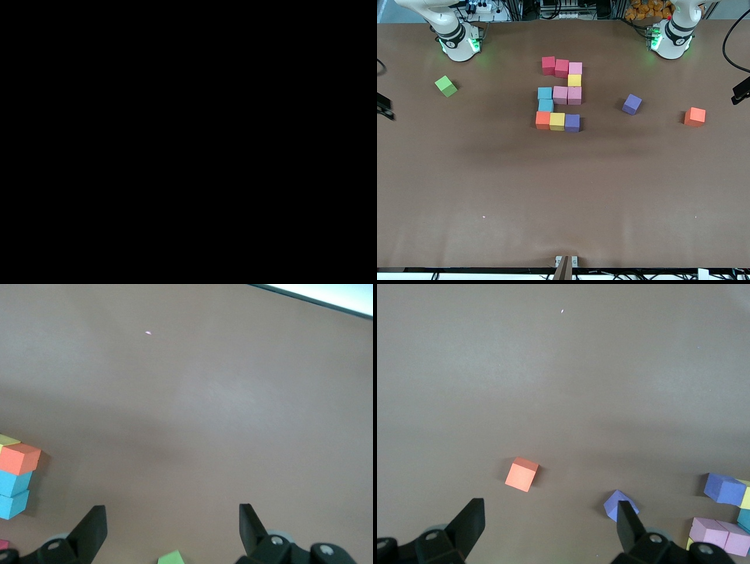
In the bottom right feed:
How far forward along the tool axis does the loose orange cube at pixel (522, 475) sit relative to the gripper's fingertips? Looks like 0.396 meters.
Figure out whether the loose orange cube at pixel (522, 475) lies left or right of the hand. left
